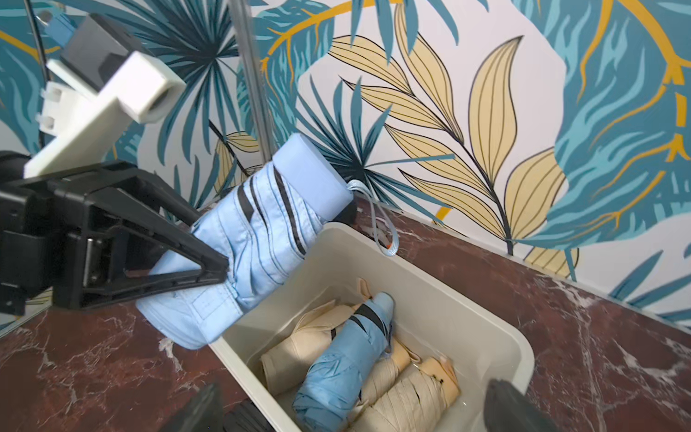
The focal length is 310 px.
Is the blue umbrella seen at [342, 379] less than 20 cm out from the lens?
no
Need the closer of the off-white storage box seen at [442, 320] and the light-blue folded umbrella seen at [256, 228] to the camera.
light-blue folded umbrella
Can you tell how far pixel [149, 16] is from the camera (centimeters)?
58.8
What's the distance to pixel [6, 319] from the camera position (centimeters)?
55.8
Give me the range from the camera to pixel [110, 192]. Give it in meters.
0.178
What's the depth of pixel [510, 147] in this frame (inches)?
20.5
